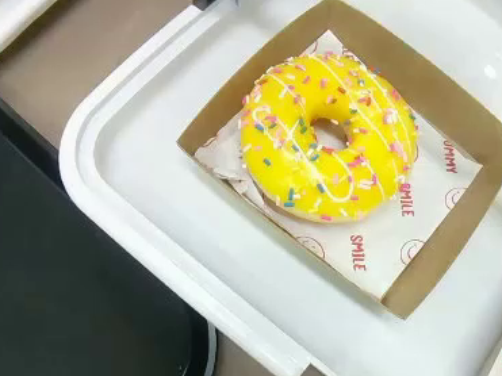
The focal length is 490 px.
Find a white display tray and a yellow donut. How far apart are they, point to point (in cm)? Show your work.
White display tray: at (217, 254), depth ≈ 24.9 cm
Yellow donut: at (322, 184), depth ≈ 23.1 cm
Difference in the image plane ≈ 6.3 cm
Depth difference = 24.9 − 23.1 = 1.8 cm
Straight-line distance = √(difference in the image plane² + depth difference²) = √(6.3² + 1.8²) = 6.6 cm
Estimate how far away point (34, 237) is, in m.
0.24
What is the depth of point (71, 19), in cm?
26.6
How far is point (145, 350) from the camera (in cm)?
24.2
